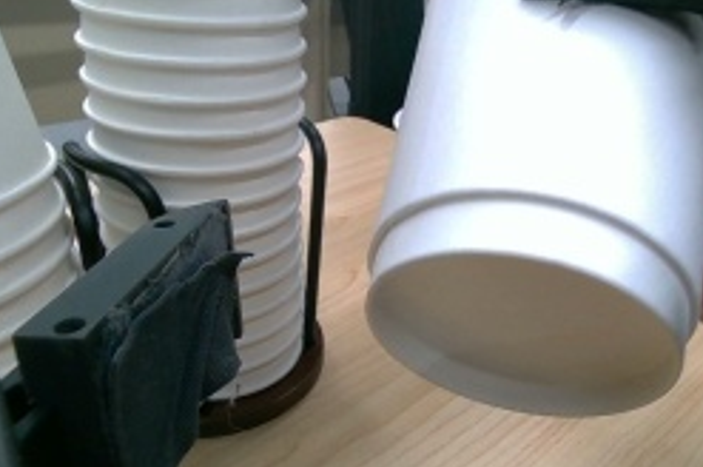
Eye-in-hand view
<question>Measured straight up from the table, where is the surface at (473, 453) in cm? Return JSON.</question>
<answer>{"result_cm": 0.0}</answer>
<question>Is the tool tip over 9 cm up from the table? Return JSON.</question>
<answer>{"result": true}</answer>
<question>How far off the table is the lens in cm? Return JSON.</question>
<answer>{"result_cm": 22.8}</answer>
